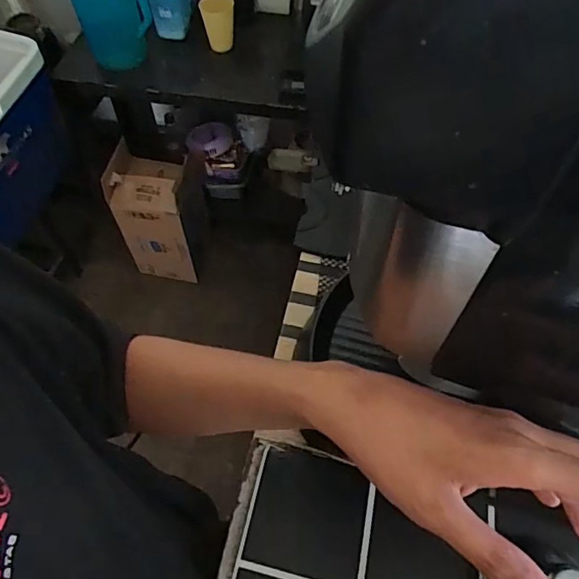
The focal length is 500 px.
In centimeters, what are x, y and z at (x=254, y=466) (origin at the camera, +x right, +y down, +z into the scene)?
(-3.2, 15.8, 46.3)

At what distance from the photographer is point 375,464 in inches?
10.20

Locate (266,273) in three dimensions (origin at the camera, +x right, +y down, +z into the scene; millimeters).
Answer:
(-86, -60, 1835)

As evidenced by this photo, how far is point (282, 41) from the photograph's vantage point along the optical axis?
4.516 feet

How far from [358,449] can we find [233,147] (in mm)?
1479

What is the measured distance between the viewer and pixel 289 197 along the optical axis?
5.509 feet

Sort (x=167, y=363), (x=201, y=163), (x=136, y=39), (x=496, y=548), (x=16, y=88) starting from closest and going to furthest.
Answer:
(x=496, y=548) < (x=167, y=363) < (x=16, y=88) < (x=136, y=39) < (x=201, y=163)

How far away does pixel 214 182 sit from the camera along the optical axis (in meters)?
1.670

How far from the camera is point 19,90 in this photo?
105.2 cm

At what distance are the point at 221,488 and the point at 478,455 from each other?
44.8cm

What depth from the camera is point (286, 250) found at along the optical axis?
178.3 cm

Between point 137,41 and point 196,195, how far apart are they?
55.6cm

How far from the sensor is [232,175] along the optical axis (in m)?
1.644

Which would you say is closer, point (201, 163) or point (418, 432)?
point (418, 432)

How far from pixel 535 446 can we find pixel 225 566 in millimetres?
287

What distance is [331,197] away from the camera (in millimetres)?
623

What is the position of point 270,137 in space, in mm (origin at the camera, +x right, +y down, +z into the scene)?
(-65, -507, 1657)

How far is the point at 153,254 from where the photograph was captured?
63.79 inches

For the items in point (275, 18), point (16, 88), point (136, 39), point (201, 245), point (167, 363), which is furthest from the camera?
point (201, 245)

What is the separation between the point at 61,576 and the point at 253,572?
20.0 cm

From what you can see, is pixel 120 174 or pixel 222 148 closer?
pixel 120 174

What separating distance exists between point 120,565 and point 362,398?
176 mm
